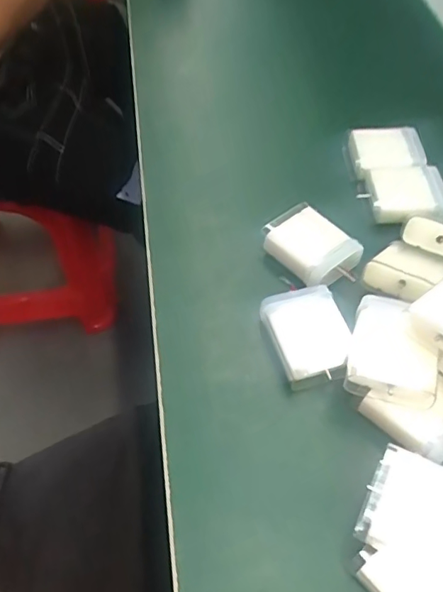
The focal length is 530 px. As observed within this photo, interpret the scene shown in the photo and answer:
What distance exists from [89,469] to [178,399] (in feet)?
0.600

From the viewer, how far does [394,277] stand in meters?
0.293

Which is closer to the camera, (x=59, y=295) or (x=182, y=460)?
(x=182, y=460)

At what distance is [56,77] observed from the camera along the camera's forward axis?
59.8 cm

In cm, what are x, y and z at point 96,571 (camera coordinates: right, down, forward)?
(-8.9, 19.7, 37.3)

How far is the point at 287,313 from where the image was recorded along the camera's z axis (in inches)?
11.47

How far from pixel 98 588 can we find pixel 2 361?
0.925 m

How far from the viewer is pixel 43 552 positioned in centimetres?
37.3

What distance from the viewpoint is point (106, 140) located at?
2.178 feet

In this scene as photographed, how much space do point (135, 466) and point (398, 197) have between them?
278 millimetres

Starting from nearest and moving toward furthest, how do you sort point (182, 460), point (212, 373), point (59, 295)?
point (182, 460) < point (212, 373) < point (59, 295)

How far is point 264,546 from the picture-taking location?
239 mm

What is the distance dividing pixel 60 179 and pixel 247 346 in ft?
1.774

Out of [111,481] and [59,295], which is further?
[59,295]

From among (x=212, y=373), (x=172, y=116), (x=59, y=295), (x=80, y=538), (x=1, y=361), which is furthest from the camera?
(x=1, y=361)

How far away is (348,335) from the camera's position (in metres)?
0.276

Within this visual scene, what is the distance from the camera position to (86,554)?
14.78 inches

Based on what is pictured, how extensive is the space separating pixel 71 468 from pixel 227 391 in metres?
0.203

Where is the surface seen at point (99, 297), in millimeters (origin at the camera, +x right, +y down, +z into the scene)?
(-248, 3, 1079)

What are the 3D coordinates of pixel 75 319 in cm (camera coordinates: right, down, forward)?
(-30.8, 4.9, 111.6)

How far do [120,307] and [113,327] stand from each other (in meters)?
0.065

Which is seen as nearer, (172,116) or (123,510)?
(123,510)

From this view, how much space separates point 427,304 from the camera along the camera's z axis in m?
0.260
